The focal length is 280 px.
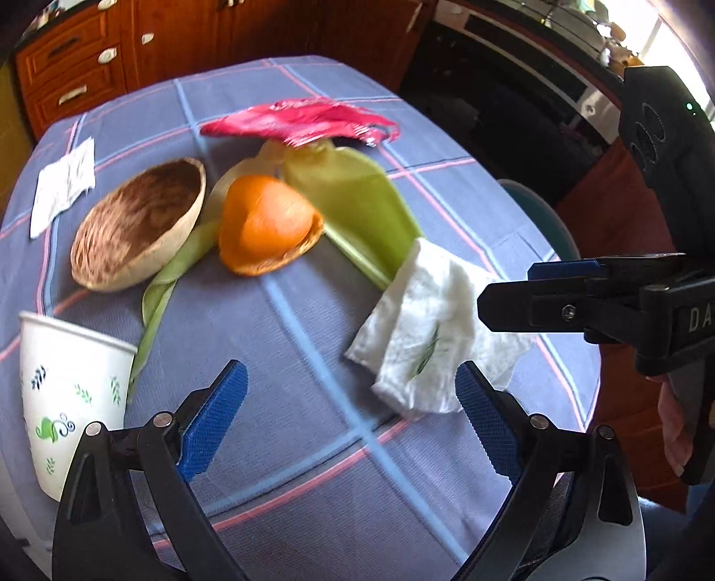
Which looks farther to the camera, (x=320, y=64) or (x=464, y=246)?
(x=320, y=64)

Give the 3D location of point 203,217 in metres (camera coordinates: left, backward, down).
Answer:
(0.096, -0.158, -0.050)

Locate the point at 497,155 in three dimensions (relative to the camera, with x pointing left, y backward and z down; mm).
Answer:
(-390, -588, -364)

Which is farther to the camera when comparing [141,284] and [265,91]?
[265,91]

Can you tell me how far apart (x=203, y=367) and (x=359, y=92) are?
38.7 cm

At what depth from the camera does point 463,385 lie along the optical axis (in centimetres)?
10.1

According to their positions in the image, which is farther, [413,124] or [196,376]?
[413,124]

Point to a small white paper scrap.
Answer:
(63, 183)

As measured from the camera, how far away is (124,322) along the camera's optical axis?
0.412 ft

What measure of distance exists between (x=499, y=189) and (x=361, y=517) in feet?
1.149

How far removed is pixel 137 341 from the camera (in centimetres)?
12.4

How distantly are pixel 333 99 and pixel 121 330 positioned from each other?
1.103 ft

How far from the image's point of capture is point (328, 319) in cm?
16.1

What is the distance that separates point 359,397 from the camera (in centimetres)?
14.5

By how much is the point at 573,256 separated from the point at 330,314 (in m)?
0.497

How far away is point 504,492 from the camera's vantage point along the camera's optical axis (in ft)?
0.429

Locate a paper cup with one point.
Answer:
(72,393)

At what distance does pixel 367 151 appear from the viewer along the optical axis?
245 millimetres

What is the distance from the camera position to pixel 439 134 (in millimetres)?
308
